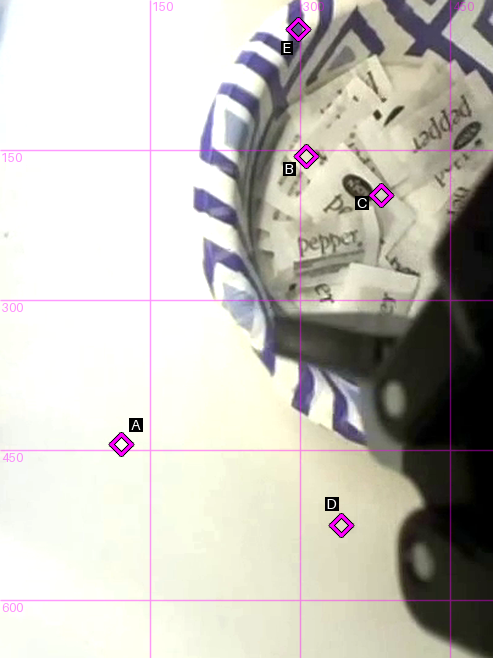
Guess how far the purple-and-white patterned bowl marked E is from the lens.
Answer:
Around 0.255 m.
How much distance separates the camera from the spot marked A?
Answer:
Around 0.282 m.
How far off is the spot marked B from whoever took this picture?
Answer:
Around 0.284 m.
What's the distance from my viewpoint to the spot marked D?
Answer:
Around 0.304 m.
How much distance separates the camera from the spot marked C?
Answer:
Around 0.293 m.
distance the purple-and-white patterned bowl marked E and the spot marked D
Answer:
Around 0.160 m.
